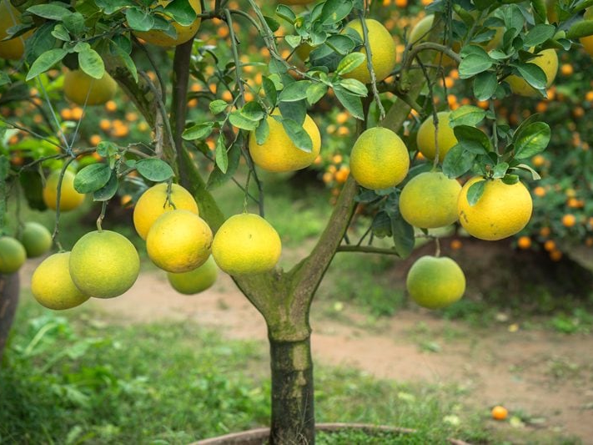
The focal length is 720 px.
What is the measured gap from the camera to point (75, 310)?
4549mm

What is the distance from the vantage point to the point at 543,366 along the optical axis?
145 inches

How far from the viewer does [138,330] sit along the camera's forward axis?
4173mm

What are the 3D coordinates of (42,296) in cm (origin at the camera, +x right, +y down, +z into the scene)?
(-49, 14, 141)

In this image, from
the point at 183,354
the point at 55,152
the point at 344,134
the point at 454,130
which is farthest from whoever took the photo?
the point at 344,134

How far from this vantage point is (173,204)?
4.41ft

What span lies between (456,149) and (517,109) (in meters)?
3.27

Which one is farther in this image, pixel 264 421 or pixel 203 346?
pixel 203 346

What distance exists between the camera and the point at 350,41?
127 cm

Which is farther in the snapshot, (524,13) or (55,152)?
(55,152)

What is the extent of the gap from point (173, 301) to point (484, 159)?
380 cm

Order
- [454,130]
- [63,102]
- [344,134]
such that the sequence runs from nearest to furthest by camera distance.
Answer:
[454,130]
[344,134]
[63,102]

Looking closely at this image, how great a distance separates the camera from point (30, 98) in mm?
2385

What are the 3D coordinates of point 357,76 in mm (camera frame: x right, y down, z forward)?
(117, -280, 1379)

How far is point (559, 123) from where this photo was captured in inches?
165

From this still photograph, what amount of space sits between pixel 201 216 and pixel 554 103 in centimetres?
312

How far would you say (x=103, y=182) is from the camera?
50.7 inches

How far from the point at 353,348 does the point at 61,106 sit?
3.07 metres

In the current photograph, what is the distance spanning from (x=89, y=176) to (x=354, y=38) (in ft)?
1.77

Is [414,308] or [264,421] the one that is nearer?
[264,421]

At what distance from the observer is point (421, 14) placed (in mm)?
4572

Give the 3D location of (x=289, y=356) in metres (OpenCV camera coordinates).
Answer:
(-0.02, 0.33, 1.78)

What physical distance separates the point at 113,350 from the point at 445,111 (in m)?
2.49
